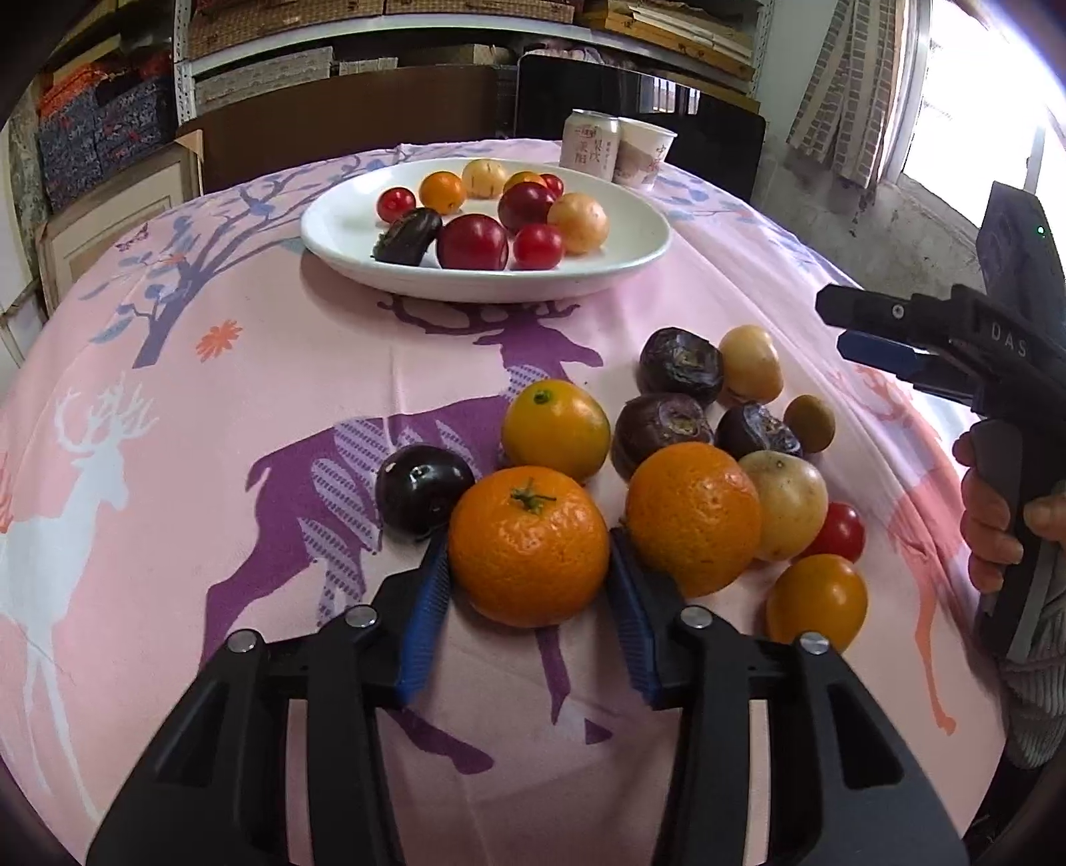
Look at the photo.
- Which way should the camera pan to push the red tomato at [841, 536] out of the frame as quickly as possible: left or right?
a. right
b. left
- b. left
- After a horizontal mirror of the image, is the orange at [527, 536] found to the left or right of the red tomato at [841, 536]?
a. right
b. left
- a. right
